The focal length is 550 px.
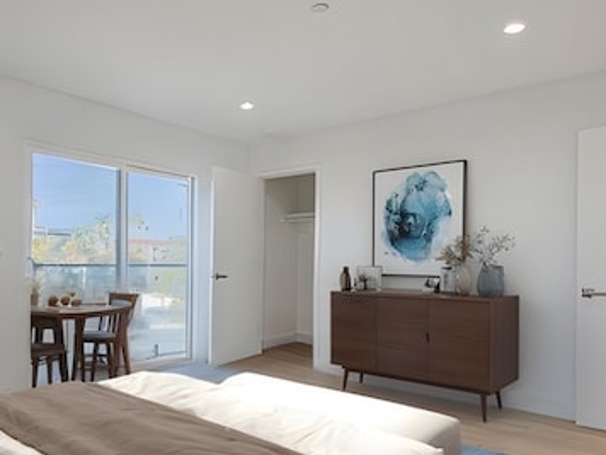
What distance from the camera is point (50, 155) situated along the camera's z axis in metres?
4.26

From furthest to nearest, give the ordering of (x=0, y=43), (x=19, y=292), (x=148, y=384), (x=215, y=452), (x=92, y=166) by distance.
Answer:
1. (x=92, y=166)
2. (x=19, y=292)
3. (x=0, y=43)
4. (x=148, y=384)
5. (x=215, y=452)

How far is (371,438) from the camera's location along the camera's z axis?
2003 mm

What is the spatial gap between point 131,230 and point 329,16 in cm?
281

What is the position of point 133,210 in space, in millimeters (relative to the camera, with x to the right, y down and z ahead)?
(-1566, -155, 4966)

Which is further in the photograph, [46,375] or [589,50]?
[46,375]

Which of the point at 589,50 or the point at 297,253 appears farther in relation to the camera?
the point at 297,253

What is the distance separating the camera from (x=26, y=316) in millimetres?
3941

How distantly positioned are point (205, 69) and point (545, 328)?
302cm

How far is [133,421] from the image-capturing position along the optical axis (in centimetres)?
195

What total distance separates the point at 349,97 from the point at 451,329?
1.92 metres

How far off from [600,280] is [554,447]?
1.14 m

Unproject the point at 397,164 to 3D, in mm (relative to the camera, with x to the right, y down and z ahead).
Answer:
(793, -539, 4926)

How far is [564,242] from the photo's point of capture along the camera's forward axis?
4.12 meters

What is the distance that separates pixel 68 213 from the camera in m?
4.45

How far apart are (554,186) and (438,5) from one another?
183 centimetres

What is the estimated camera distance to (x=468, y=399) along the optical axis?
442 cm

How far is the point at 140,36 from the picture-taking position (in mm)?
3223

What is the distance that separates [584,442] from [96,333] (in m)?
3.48

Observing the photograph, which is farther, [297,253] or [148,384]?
[297,253]

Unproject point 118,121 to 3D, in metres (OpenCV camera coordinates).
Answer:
(-1.62, -0.92, 4.71)

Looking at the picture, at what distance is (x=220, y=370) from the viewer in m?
5.21

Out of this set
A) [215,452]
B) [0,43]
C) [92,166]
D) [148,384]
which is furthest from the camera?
[92,166]
